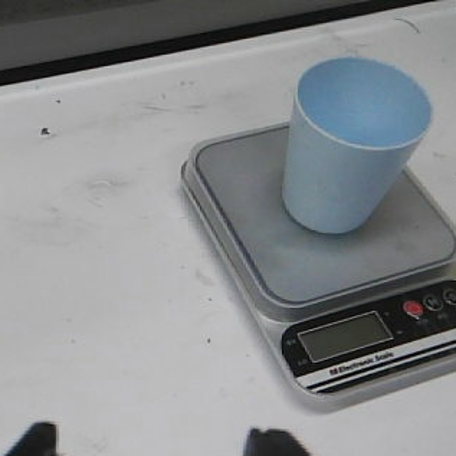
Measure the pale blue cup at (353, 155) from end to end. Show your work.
Physical size ~ 9.9 cm
Edges: (338, 232), (372, 60)
Size in the image = sqrt((372 - 338)**2 + (232 - 60)**2) = 175 px
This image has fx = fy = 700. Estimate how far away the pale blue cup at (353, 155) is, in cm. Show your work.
Distance = focal length * physical size / size in the image = 700 * 9.9 / 175 = 39.6 cm
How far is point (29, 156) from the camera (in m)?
0.517
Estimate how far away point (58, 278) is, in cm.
45.6
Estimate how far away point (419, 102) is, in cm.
39.3
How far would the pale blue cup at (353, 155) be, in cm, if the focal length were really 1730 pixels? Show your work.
Distance = focal length * physical size / size in the image = 1730 * 9.9 / 175 = 97.9 cm
